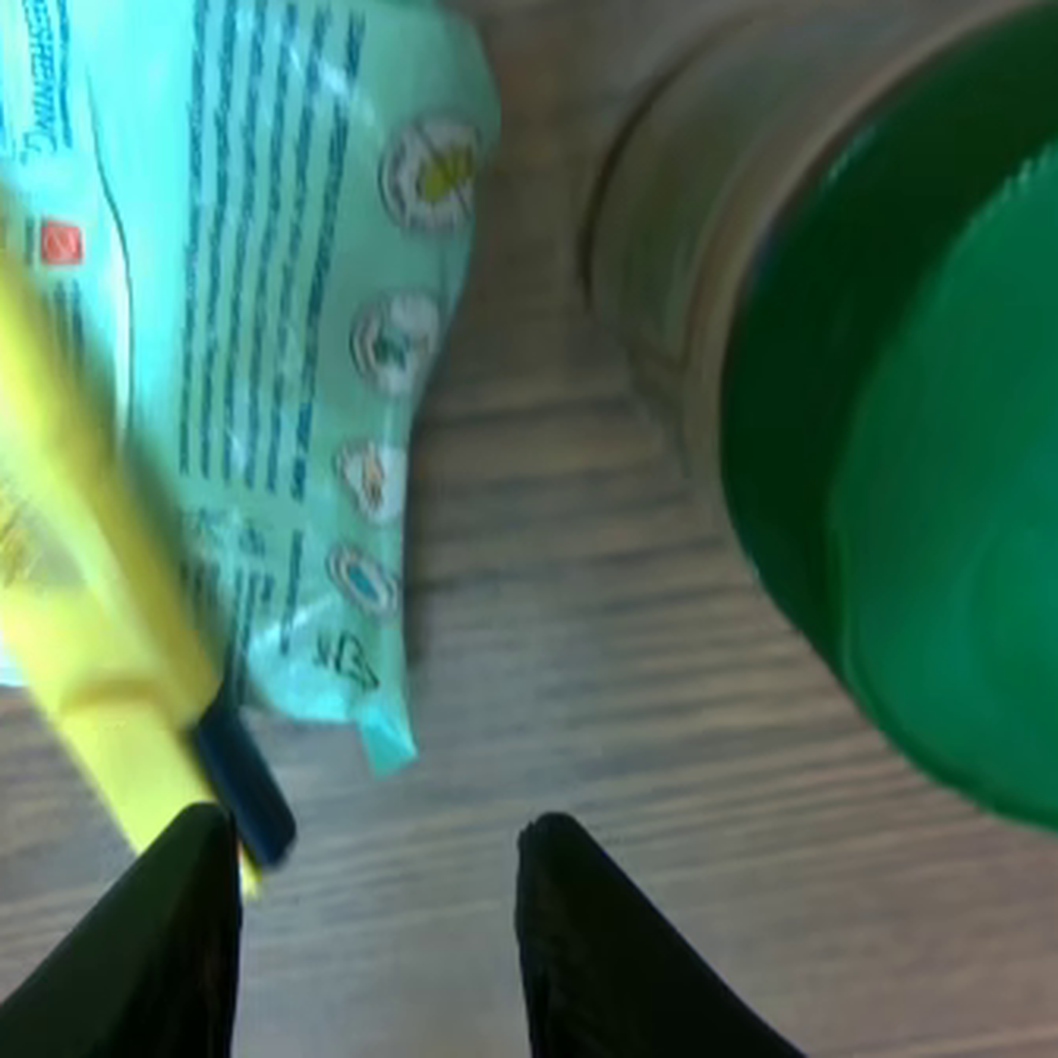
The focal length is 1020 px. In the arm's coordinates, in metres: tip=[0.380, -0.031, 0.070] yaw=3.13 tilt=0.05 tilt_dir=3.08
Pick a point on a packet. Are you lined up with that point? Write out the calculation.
Packet: pixel (215, 92)
Where the gripper would land: (372, 600)
Error right in the picture ≈ -0.016 m
Error up in the picture ≈ 0.064 m
Picture right, in the arm's axes = (cos(yaw), sin(yaw)) = (cos(3.13), sin(3.13)) = (-1.000, 0.012)
Picture up, in the arm's axes = (-sin(yaw), cos(yaw)) = (-0.012, -1.000)
Move = error right × picture right + error up × picture up = -0.016 × (-1.000, 0.012) + 0.064 × (-0.012, -1.000) = (0.015, -0.064) m
Target = tip + move = (0.380, -0.031) + (0.015, -0.064) = (0.395, -0.095) m
Length of the move = √(0.015² + (-0.064)²) = 0.066 m
Lined up (within 0.02 m)? 0.066 ≥ 0.02, so no
